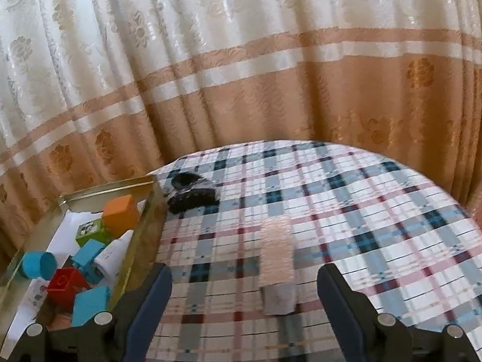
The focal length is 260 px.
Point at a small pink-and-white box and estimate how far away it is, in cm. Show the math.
Position in the image: (276, 266)
Edges: (259, 267), (293, 264)
Size in pixels = sqrt((293 - 259)^2 + (267 - 264)^2) = 34 px
Real size: about 2.5 cm
Distance = focal length * real size / size in pixels = 260 * 2.5 / 34 = 19.1 cm
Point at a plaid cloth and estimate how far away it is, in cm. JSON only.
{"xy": [365, 246], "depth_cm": 22.0}
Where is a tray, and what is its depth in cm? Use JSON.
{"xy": [140, 241], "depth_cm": 24.7}
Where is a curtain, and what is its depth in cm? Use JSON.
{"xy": [241, 36], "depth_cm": 40.0}
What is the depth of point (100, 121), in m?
0.512
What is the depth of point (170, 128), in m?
0.515
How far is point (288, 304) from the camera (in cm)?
18.0
